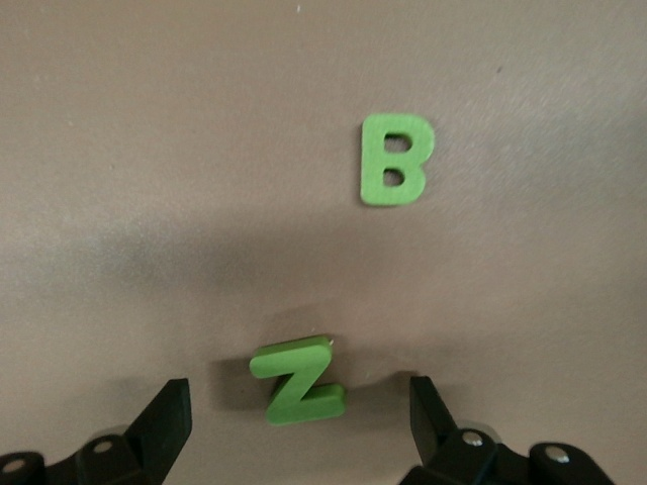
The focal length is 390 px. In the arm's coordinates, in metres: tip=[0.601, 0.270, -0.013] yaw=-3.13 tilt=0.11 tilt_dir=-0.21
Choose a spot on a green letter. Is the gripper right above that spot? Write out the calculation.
Green letter: at (409, 126)
Spot straight below the gripper: (300, 386)
Offset right in the picture ≈ 0.042 m
Offset up in the picture ≈ 0.102 m
Picture right, in the arm's axes = (cos(yaw), sin(yaw)) = (cos(-3.13), sin(-3.13)) = (-1.000, -0.012)
Picture up, in the arm's axes = (-sin(yaw), cos(yaw)) = (0.012, -1.000)
Move = offset right × picture right + offset up × picture up = 0.042 × (-1.000, -0.012) + 0.102 × (0.012, -1.000) = (-0.041, -0.103) m
Goal = tip + move = (0.601, 0.270) + (-0.041, -0.103) = (0.560, 0.167) m
Length of the move = √((-0.041)² + (-0.103)²) = 0.111 m
Lined up (within 0.02 m)? 0.111 ≥ 0.02, so no
